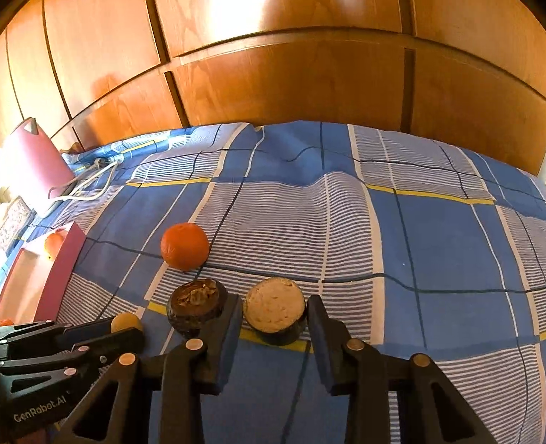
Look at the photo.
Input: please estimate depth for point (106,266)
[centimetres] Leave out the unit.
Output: 18.8
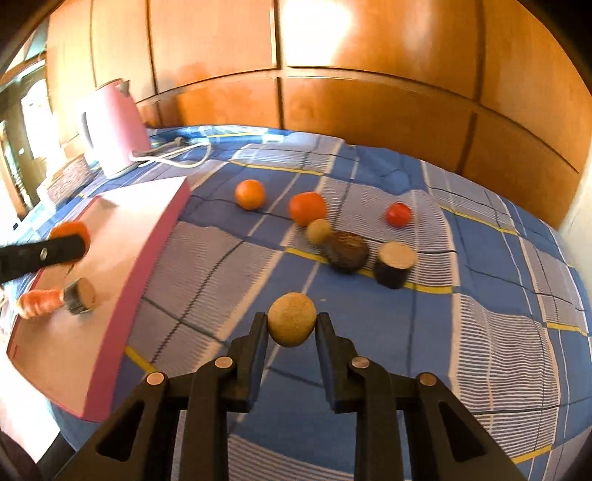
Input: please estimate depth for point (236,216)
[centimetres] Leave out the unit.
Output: 25.5
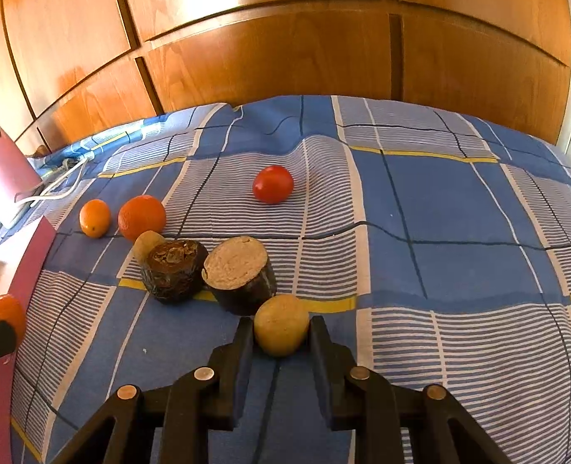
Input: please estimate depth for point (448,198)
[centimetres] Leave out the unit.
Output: 16.9
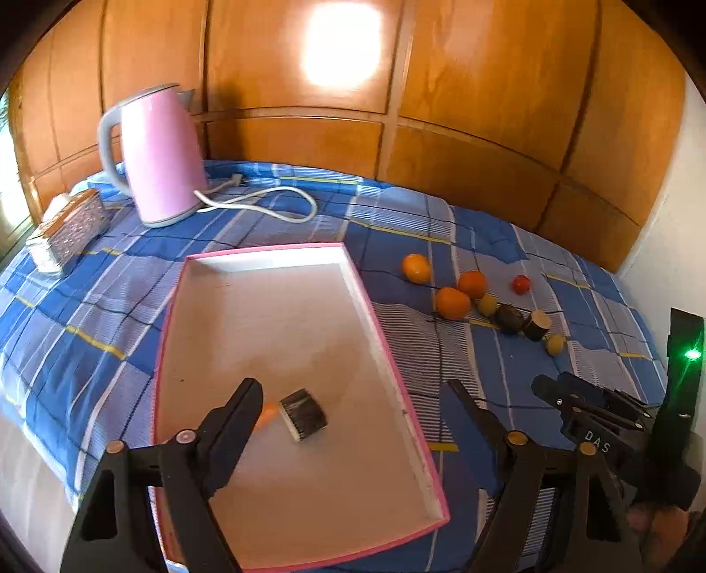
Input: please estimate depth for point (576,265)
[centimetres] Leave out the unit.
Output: 43.1
